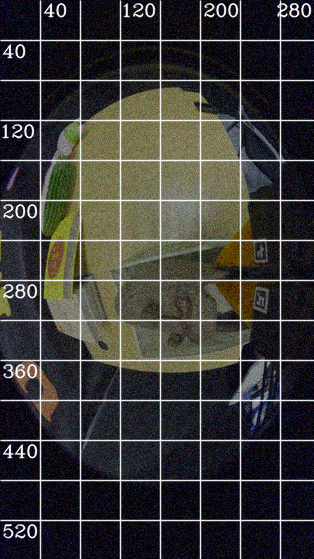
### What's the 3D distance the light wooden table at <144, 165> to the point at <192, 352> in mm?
433

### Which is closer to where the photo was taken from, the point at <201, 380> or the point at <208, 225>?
point at <208, 225>

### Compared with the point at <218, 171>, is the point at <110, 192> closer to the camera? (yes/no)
No.

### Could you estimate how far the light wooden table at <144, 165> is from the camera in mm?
283

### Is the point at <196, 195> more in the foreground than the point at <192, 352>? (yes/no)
No.

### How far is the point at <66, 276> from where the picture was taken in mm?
299

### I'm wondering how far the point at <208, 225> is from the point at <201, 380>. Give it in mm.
1099

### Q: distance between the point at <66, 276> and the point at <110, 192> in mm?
265

